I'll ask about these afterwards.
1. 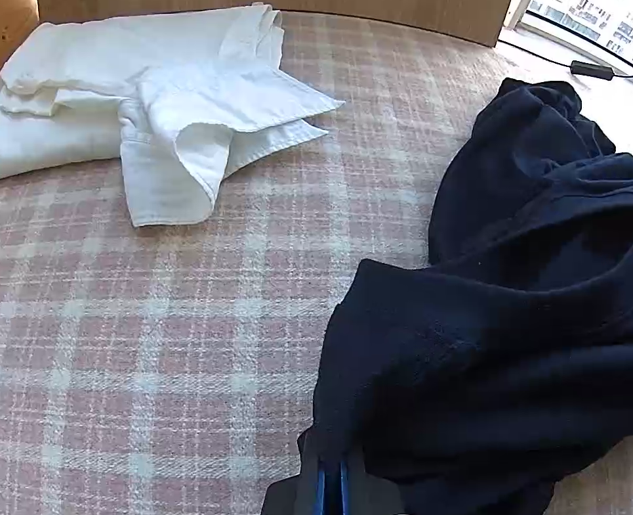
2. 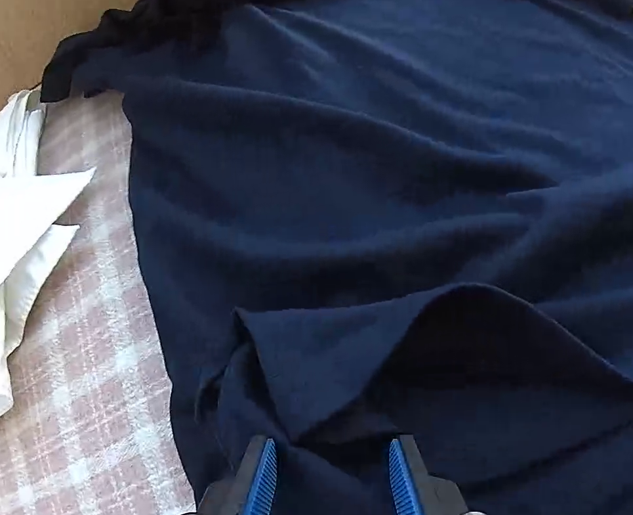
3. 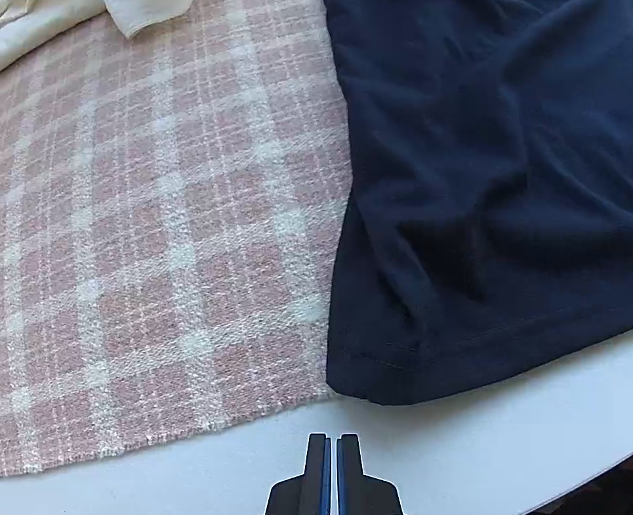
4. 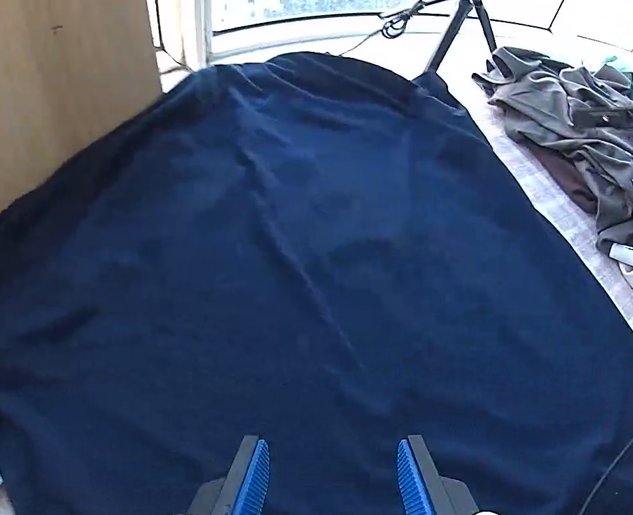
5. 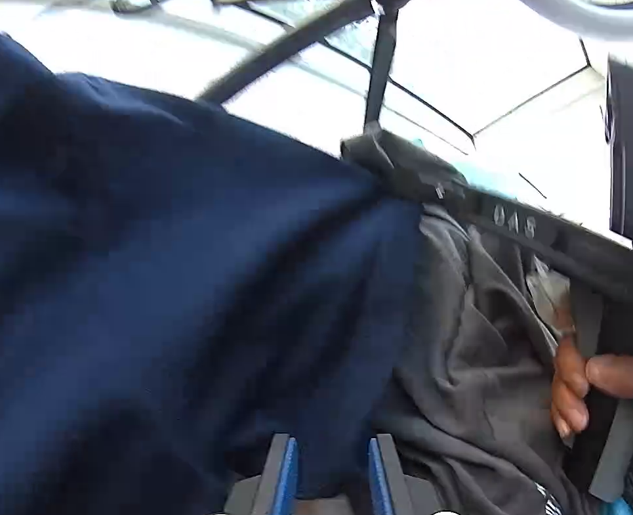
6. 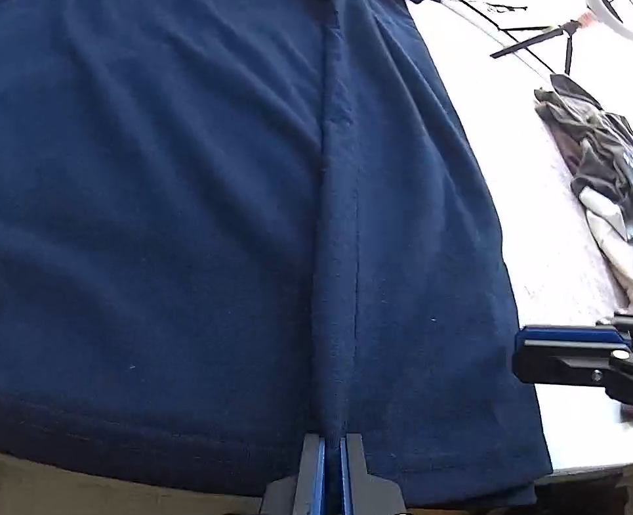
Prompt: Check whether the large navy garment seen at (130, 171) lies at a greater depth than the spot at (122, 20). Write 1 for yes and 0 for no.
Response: 0

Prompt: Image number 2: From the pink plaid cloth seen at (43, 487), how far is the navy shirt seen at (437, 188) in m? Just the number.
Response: 0.219

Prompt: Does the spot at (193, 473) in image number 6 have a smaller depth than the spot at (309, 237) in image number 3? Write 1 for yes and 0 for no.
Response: 1

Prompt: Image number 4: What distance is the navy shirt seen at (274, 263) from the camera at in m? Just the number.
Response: 0.288

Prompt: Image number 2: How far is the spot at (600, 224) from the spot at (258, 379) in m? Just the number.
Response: 0.145

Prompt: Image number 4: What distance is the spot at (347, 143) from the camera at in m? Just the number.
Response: 0.368

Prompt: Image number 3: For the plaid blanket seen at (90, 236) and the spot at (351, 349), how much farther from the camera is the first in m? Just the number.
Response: 0.026

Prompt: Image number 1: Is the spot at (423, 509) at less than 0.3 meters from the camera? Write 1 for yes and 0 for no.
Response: 1

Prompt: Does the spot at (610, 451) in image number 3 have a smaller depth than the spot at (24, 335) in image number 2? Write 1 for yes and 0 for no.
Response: 1

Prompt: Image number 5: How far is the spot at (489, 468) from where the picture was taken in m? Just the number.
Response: 0.151

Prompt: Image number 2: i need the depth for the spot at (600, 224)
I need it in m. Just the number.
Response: 0.135

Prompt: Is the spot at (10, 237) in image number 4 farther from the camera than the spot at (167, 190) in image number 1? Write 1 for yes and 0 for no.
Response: 1

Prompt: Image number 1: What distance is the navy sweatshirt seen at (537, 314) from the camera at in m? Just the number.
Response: 0.125

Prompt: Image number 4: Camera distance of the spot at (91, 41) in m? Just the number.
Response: 0.277

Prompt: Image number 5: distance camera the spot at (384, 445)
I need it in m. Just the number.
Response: 0.093

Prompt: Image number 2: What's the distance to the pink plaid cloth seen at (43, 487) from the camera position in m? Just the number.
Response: 0.132

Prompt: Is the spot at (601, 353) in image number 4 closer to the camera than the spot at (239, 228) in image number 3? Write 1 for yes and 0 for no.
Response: 0

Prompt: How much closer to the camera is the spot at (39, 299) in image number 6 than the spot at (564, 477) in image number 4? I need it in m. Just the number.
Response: 0.110

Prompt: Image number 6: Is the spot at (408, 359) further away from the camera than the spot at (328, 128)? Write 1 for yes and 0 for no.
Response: 0

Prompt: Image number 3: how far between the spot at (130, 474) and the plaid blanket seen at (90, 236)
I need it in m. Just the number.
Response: 0.106

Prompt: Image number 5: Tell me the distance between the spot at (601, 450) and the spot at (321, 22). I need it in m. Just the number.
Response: 0.277

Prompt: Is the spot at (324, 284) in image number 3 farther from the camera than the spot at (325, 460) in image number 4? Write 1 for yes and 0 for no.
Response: 0

